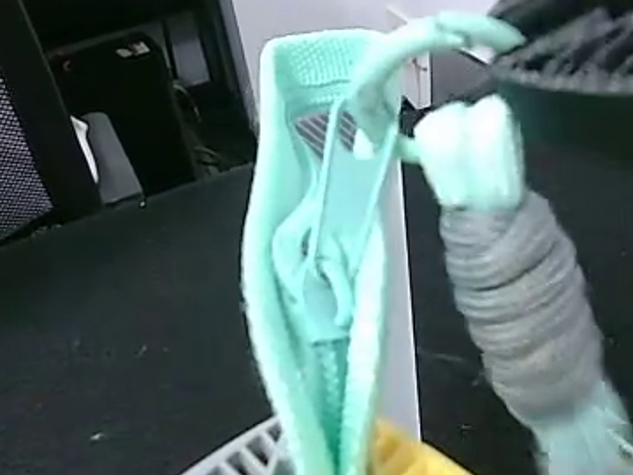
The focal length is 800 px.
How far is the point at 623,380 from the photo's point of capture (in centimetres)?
35.2

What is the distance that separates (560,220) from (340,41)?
32.7 cm

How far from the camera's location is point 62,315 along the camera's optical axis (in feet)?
1.482

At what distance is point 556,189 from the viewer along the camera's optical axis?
47.1 cm

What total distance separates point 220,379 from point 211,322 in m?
0.042

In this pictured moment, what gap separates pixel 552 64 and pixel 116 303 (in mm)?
380

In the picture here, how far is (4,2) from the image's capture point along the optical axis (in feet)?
1.946

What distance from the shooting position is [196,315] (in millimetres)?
433

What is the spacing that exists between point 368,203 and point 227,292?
1.039 feet

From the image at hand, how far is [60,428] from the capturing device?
38.5 centimetres

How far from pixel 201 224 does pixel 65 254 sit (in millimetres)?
83

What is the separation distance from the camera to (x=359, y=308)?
0.120 meters

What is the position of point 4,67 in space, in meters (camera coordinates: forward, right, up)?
(0.613, -0.227, 0.123)

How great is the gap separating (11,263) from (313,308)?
0.420 metres

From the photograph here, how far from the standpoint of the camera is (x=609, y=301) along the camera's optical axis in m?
0.392

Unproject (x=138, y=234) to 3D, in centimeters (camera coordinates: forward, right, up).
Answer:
(50.2, -11.0, 0.1)

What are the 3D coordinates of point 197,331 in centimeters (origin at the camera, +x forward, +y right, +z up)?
(42.3, -6.2, -5.0)

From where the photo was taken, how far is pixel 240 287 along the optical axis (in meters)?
0.447
